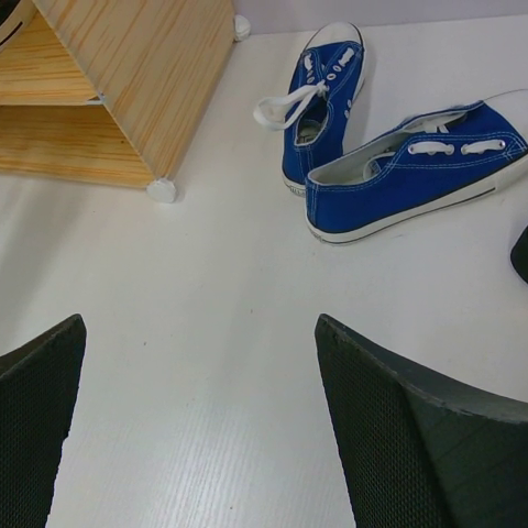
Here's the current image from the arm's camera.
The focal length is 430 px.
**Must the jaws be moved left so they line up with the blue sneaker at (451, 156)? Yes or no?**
no

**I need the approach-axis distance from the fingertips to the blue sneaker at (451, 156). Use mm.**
about 249 millimeters

